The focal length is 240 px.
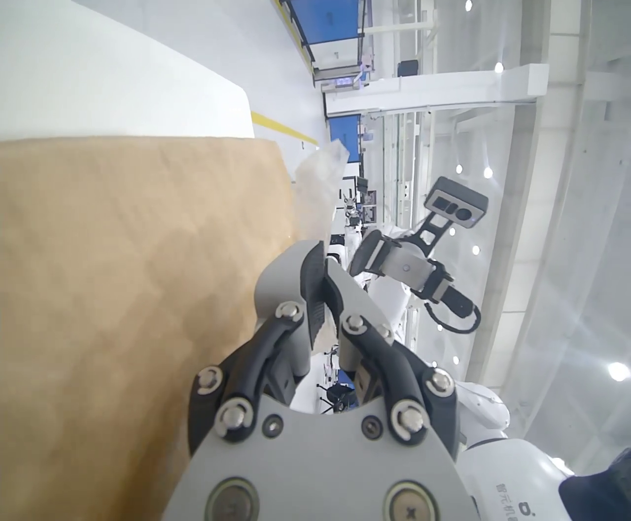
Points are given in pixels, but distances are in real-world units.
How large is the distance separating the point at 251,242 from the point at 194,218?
52 millimetres

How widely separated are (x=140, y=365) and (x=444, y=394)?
0.330 ft

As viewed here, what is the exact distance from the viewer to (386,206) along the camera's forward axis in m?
6.62

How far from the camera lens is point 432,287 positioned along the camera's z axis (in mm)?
275

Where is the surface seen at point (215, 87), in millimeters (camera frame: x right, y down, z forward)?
(-192, -310, 405)

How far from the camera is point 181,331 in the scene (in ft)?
0.32

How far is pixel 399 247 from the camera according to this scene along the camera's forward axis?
288 mm

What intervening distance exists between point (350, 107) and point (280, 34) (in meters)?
2.77

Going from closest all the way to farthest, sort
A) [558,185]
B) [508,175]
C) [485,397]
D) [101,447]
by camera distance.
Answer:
1. [101,447]
2. [485,397]
3. [558,185]
4. [508,175]

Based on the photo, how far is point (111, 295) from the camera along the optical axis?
72mm

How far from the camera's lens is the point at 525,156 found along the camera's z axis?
4.14 m

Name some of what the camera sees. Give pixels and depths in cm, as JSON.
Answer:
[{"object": "white table", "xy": [99, 73], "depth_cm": 20.9}, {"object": "brown cardboard box", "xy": [139, 257], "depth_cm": 8.3}]

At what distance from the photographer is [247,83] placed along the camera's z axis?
6.509ft

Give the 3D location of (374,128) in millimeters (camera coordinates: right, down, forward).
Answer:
(1348, -3435, 6059)

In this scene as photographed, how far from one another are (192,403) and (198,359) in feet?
0.15

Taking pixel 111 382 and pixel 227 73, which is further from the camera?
pixel 227 73

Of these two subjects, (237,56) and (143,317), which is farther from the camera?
(237,56)

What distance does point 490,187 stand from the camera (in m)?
5.00
